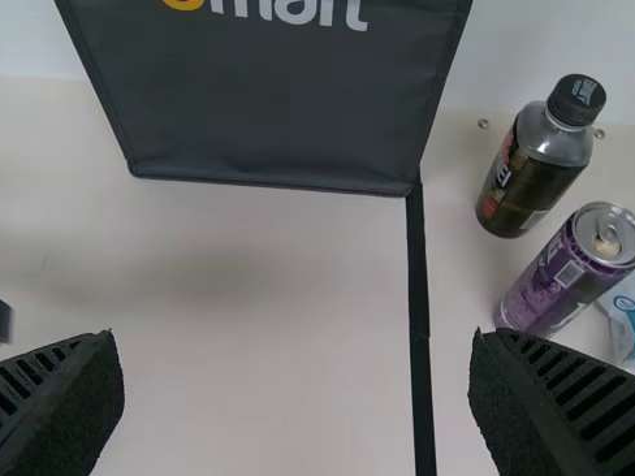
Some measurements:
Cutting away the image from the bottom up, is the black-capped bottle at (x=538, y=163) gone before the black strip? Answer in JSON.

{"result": "no"}

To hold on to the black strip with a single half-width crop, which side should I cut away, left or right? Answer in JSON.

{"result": "left"}

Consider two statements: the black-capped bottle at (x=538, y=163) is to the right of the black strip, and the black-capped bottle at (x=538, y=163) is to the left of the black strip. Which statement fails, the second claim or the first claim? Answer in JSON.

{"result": "the second claim"}

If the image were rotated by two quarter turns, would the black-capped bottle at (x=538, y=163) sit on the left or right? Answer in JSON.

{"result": "left"}

